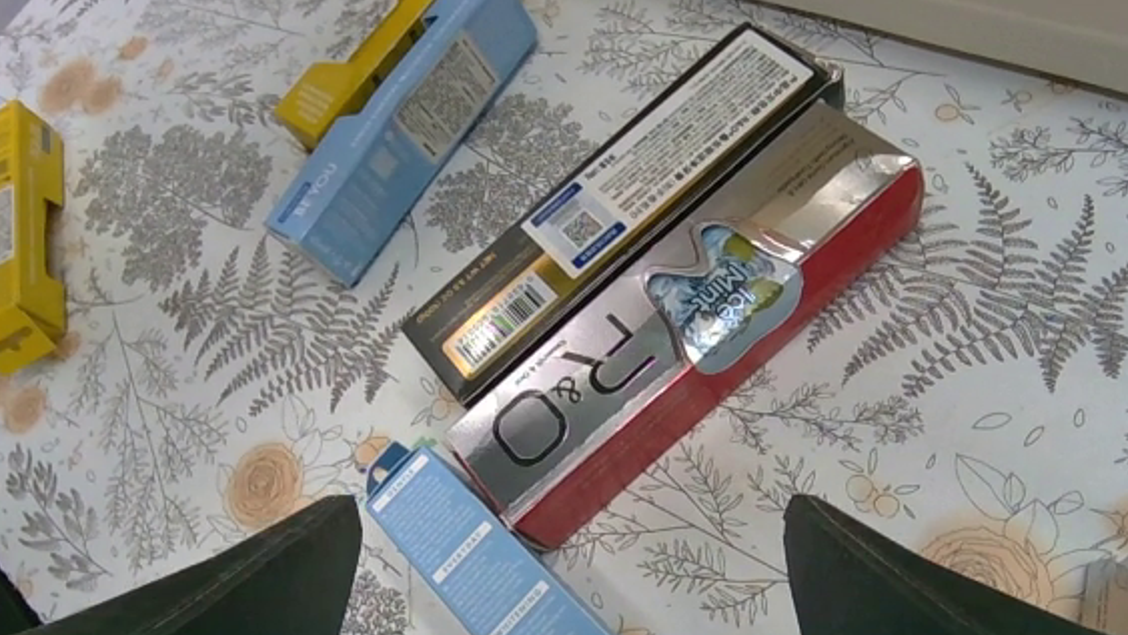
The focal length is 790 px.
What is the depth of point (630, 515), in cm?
29.5
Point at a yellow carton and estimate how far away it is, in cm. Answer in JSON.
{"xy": [17, 315], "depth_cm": 40.5}
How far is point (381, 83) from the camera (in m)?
0.386
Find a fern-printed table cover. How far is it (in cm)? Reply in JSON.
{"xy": [1000, 399], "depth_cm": 26.8}
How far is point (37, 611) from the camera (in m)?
0.369
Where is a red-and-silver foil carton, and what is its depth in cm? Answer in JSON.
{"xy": [618, 385], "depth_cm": 27.0}
